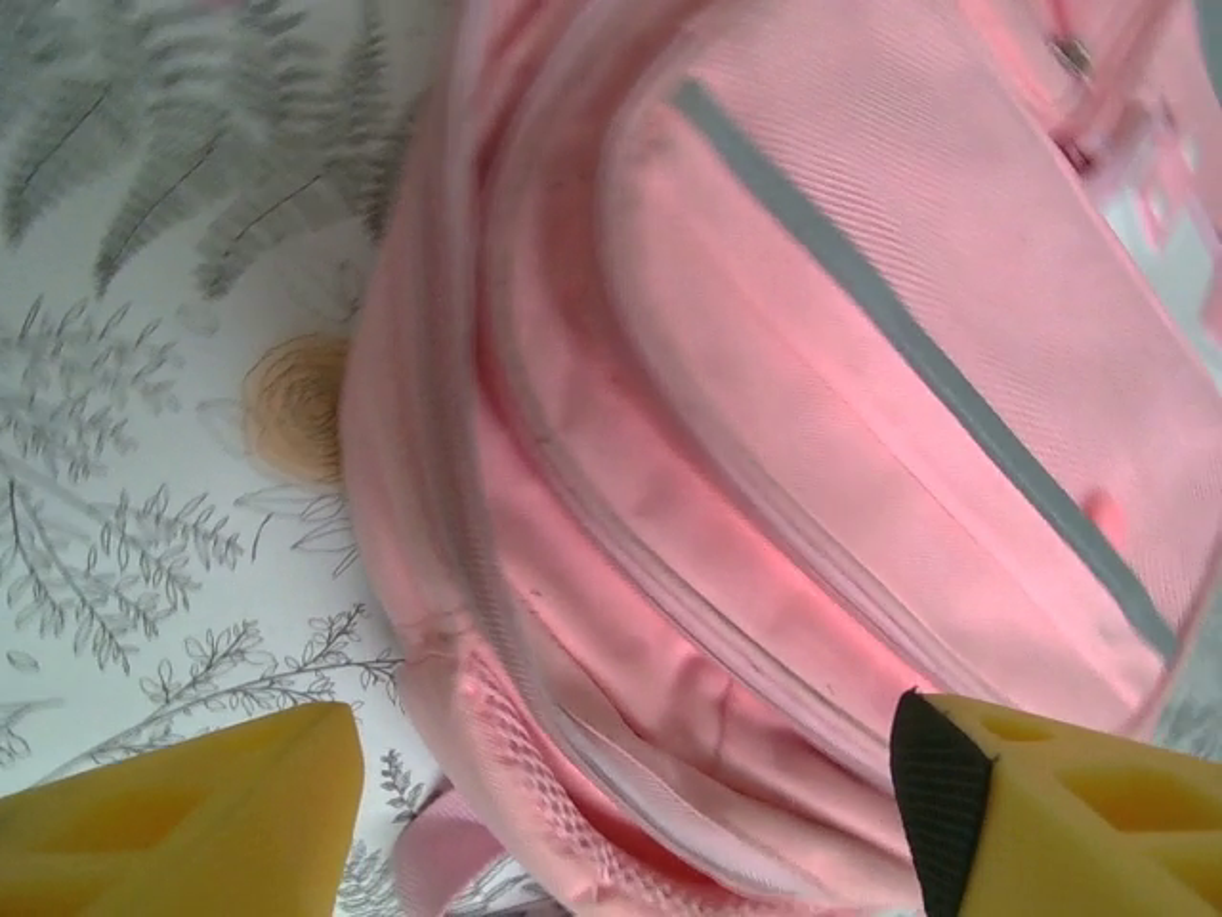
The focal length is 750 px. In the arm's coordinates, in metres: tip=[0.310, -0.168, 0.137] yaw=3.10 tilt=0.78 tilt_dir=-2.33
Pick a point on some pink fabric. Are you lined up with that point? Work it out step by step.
Pink fabric: at (673, 516)
Going straight down, the gripper lands at: (458, 664)
Offset right in the picture ≈ 0.046 m
Offset up in the picture ≈ 0.029 m
Picture right, in the arm's axes = (cos(yaw), sin(yaw)) = (cos(3.10), sin(3.10)) = (-0.999, 0.042)
Picture up, in the arm's axes = (-sin(yaw), cos(yaw)) = (-0.042, -0.999)
Move = offset right * picture right + offset up * picture up = 0.046 * (-0.999, 0.042) + 0.029 * (-0.042, -0.999) = (-0.047, -0.027) m
Target = tip + move = (0.310, -0.168) + (-0.047, -0.027) = (0.263, -0.195) m
Length of the move = sqrt((-0.047)^2 + (-0.027)^2) = 0.054 m
Lined up (within 0.02 m)? 0.054 >= 0.02, so no
